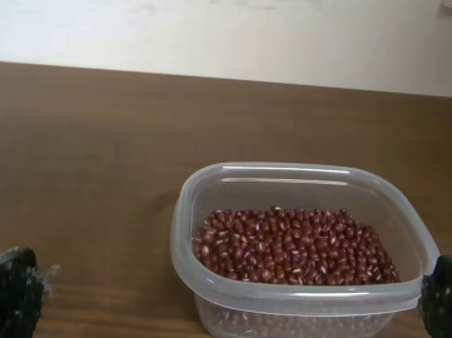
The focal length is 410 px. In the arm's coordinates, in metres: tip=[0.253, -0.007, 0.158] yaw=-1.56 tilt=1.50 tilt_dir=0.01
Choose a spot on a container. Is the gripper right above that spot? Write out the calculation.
Container: at (262, 313)
Going straight down, the gripper lands: below the picture
Offset right in the picture ≈ 0.025 m
Offset up in the picture ≈ 0.084 m
Picture right, in the arm's axes = (cos(yaw), sin(yaw)) = (cos(-1.56), sin(-1.56)) = (0.011, -1.000)
Picture up, in the arm's axes = (-sin(yaw), cos(yaw)) = (1.000, 0.011)
Move = offset right * picture right + offset up * picture up = 0.025 * (0.011, -1.000) + 0.084 * (1.000, 0.011) = (0.084, -0.024) m
Target = tip + move = (0.253, -0.007) + (0.084, -0.024) = (0.337, -0.031) m
Length of the move = sqrt(0.084^2 + (-0.024)^2) = 0.087 m
Lined up (within 0.02 m)? 0.087 >= 0.02, so no
